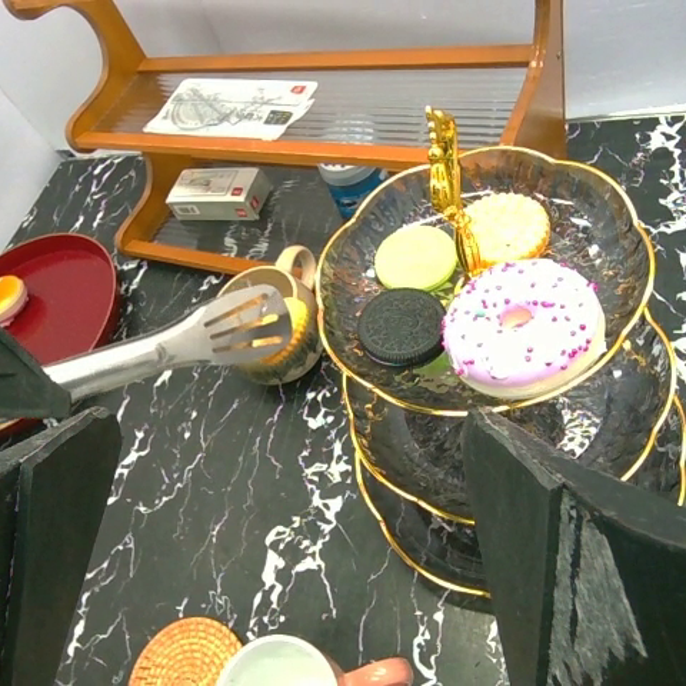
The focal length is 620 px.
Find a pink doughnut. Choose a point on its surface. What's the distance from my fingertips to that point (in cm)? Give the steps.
Where the fingertips would meet: at (285, 423), depth ≈ 14.9 cm
Pink doughnut: at (525, 313), depth ≈ 26.4 cm
Ahead = object depth − fingertip depth = 26.4 − 14.9 = 11.5 cm
Right of the fingertips ≈ 9.6 cm
Down from the fingertips ≈ -3.3 cm
Straight-line distance = √(ahead² + right² + down²) = √(11.5² + 9.6² + (-3.3)²) = 15.3 cm
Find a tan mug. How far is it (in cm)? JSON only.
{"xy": [297, 365], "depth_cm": 56.2}
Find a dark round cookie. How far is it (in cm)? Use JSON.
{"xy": [399, 332], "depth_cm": 30.3}
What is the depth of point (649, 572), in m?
0.068
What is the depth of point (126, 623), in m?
0.525
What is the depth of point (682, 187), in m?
0.574
